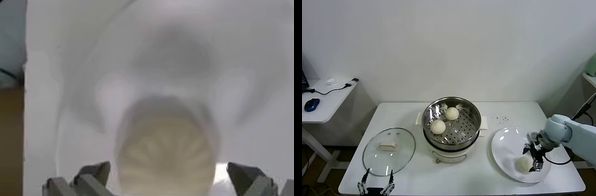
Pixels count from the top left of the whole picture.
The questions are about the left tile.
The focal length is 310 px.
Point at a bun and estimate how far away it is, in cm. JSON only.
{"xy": [167, 149], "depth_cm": 26.1}
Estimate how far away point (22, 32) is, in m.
0.784
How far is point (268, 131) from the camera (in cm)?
26.7
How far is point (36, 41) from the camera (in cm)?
27.3
